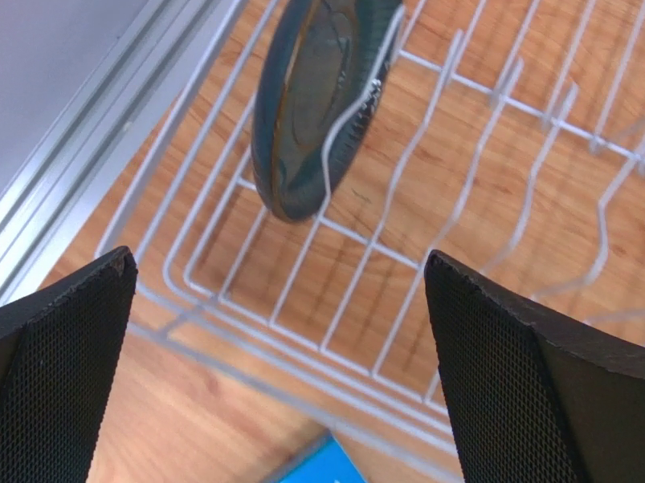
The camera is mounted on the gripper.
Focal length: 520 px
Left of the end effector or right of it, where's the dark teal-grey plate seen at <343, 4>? Looks like right.
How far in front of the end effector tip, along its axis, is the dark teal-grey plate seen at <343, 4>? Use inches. 4.9 inches more.
